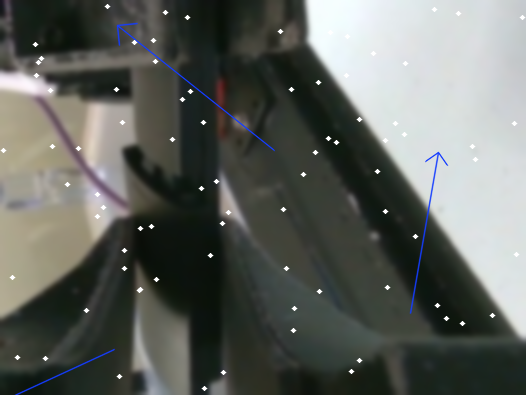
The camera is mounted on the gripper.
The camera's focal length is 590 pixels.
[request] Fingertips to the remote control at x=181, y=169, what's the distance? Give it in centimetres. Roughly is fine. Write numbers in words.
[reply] three centimetres
